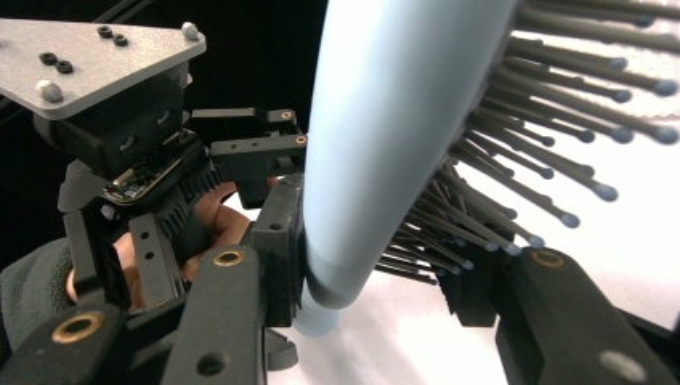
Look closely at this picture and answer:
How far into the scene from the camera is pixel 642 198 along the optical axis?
18.5cm

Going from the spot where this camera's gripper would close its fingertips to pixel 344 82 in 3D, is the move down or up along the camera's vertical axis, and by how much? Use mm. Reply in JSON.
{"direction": "up", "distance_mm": 22}

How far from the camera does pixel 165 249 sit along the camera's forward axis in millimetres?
136

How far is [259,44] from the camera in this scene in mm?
1050

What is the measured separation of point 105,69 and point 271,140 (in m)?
0.073

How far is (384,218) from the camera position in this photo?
0.064 m

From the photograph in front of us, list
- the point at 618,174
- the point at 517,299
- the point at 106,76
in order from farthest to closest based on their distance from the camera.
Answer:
the point at 618,174, the point at 106,76, the point at 517,299

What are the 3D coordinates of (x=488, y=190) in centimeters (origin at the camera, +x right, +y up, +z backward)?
(10.7, 0.1, -25.0)

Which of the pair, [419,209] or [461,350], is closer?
[419,209]

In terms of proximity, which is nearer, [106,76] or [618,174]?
[106,76]

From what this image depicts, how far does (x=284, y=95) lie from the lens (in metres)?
1.136

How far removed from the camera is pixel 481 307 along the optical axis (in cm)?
8.3

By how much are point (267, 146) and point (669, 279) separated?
0.191 metres

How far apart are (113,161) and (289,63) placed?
3.381 ft

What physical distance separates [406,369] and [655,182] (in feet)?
0.554

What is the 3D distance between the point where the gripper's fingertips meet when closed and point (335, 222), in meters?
0.047

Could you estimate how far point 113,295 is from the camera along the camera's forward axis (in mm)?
120

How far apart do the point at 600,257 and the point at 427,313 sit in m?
0.094

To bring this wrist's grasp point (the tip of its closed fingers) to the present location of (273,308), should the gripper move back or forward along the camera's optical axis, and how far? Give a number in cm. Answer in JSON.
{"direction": "back", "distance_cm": 3.4}

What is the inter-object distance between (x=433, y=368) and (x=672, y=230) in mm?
133

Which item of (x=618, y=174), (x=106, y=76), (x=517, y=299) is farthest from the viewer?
(x=618, y=174)

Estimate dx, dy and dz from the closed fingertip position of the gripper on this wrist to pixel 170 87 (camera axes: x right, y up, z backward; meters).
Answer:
(-0.082, 0.052, -0.037)

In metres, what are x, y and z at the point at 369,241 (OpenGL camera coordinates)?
(0.006, -0.010, -0.070)

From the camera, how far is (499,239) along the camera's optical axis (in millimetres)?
70

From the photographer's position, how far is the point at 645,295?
0.502 ft

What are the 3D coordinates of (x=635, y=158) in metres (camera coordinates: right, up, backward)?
(0.176, 0.020, -0.205)
